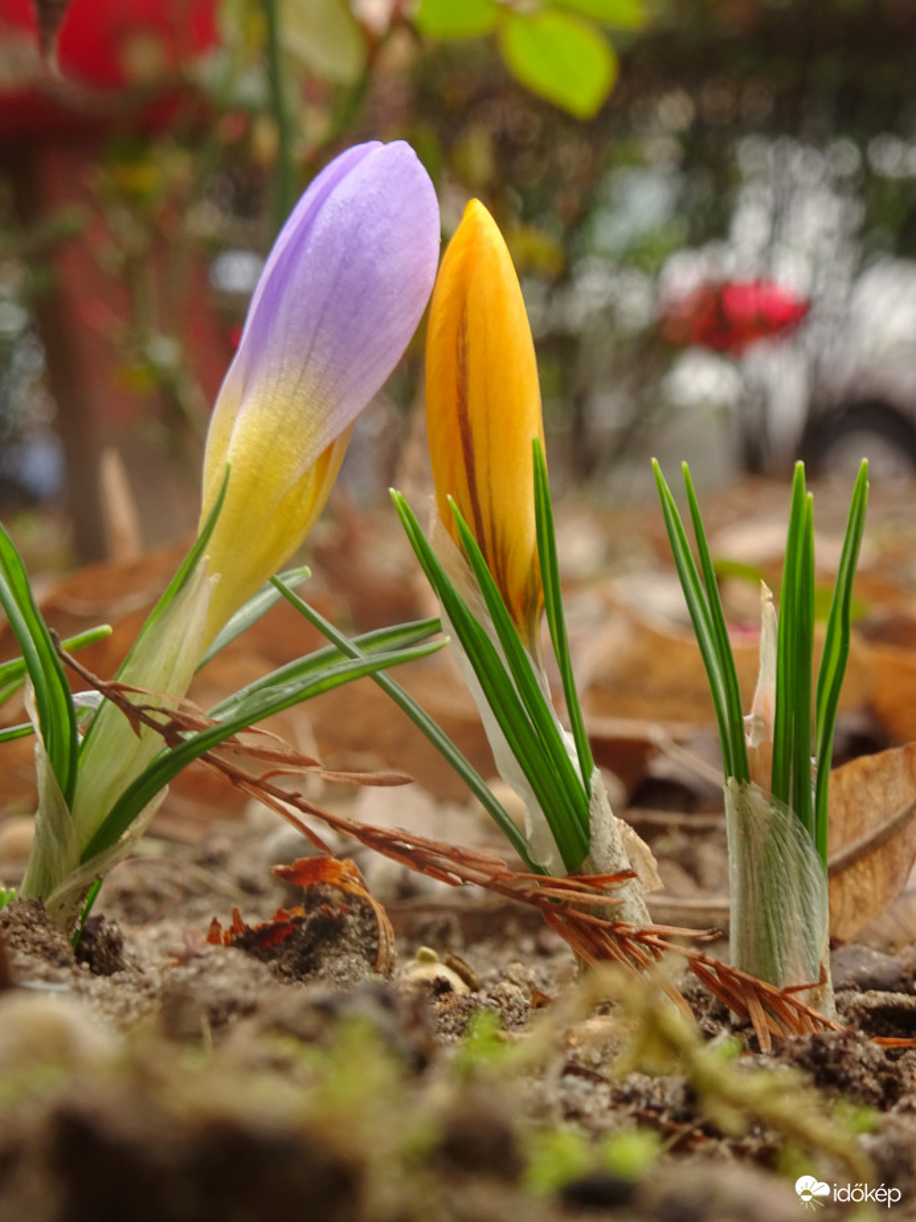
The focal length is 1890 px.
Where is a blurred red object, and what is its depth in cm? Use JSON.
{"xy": [732, 315], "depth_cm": 86.0}
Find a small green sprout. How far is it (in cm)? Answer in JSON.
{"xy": [777, 743], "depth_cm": 16.8}
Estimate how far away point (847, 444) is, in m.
1.22
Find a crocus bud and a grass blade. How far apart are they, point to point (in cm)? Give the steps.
Crocus bud: pixel (317, 356), depth: about 17.5 cm
Grass blade: pixel (834, 658), depth: about 17.4 cm
Offset in the image plane: about 5.5 cm
Depth offset = 17.5 - 17.4 = 0.1 cm
Straight-line distance = sqrt(offset in the image plane^2 + depth offset^2) = sqrt(5.5^2 + 0.1^2) = 5.5 cm
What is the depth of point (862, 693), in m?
0.29
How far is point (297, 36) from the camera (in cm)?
37.1
